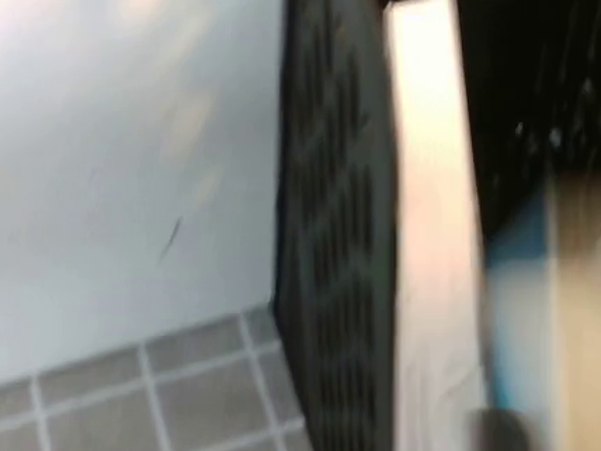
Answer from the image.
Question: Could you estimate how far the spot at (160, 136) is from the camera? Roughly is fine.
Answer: Close to 12 in.

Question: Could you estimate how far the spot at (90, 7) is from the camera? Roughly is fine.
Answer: Close to 10 in.

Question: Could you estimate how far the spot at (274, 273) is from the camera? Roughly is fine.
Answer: Close to 16 in.

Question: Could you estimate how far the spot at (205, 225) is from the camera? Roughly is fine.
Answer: Close to 14 in.

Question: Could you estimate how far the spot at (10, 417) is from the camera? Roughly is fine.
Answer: Close to 16 in.

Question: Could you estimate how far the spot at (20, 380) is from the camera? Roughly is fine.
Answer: Close to 17 in.

